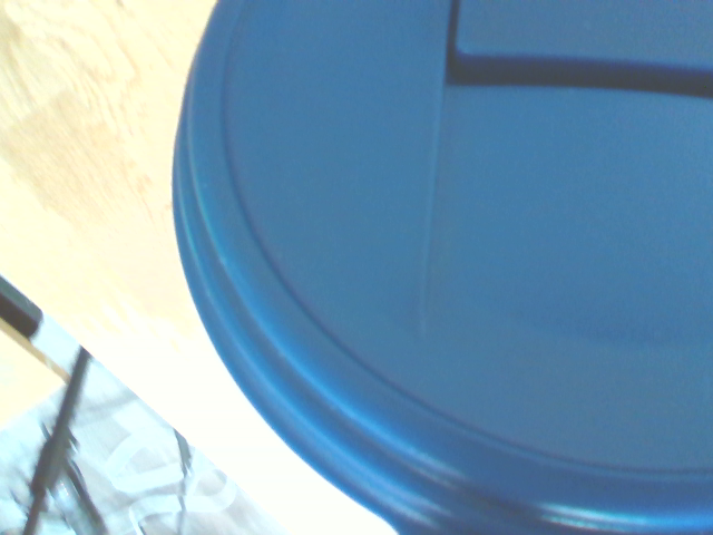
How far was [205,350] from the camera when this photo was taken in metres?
0.430

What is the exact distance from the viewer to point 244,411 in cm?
46.6

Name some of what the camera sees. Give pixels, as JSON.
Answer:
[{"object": "blue lid", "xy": [446, 258]}]

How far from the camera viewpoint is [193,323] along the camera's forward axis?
1.366 ft
